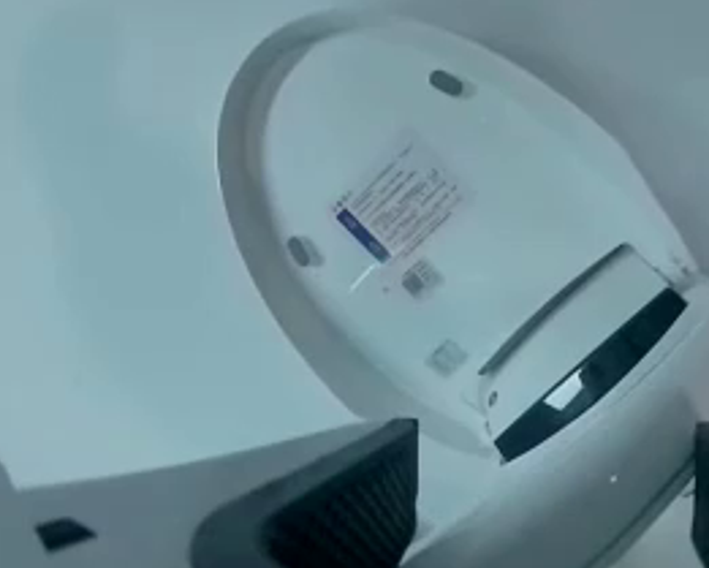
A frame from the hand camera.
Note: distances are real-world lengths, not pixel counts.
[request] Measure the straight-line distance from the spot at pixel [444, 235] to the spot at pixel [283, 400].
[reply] 17.9 inches.
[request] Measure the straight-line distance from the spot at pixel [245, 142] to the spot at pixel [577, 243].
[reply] 16.3 inches.
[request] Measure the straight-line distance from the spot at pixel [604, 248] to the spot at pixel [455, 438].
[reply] 12.8 inches.
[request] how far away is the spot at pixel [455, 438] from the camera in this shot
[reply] 21.5 inches.
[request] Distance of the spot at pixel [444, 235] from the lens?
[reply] 18.7 inches.
